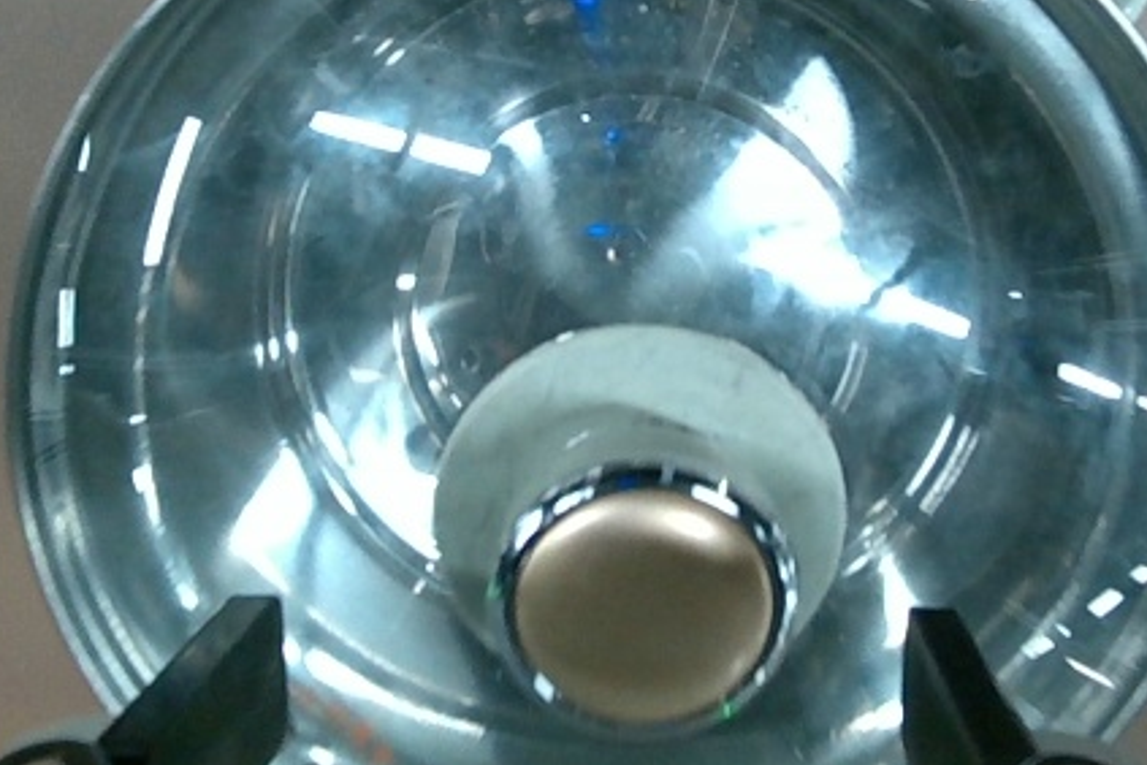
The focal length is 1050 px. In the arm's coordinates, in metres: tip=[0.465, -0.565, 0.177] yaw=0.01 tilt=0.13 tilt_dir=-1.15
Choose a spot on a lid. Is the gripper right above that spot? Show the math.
Lid: at (559, 63)
Going straight down, the gripper lands at: (596, 661)
Error right in the image ≈ -0.006 m
Error up in the image ≈ 0.090 m
Image right, in the arm's axes = (cos(yaw), sin(yaw)) = (cos(0.01), sin(0.01)) = (1.000, 0.010)
Image up, in the arm's axes = (-sin(yaw), cos(yaw)) = (-0.010, 1.000)
Move = error right · image right + error up · image up = -0.006 · (1.000, 0.010) + 0.090 · (-0.010, 1.000) = (-0.007, 0.090) m
New position = tip + move = (0.465, -0.565) + (-0.007, 0.090) = (0.458, -0.475) m
Length of the move = √((-0.007)² + 0.090²) = 0.090 m
Lined up (within 0.02 m)? 0.090 ≥ 0.02, so no
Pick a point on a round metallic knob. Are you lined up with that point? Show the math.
Round metallic knob: at (644, 611)
Going straight down, the gripper lands at: (596, 661)
Error right in the image ≈ 0.007 m
Error up in the image ≈ 0.017 m
Image right, in the arm's axes = (cos(yaw), sin(yaw)) = (cos(0.01), sin(0.01)) = (1.000, 0.010)
Image up, in the arm's axes = (-sin(yaw), cos(yaw)) = (-0.010, 1.000)
Move = error right · image right + error up · image up = 0.007 · (1.000, 0.010) + 0.017 · (-0.010, 1.000) = (0.007, 0.017) m
New position = tip + move = (0.465, -0.565) + (0.007, 0.017) = (0.472, -0.548) m
Length of the move = √(0.007² + 0.017²) = 0.018 m
Lined up (within 0.02 m)? 0.018 < 0.02, so yes
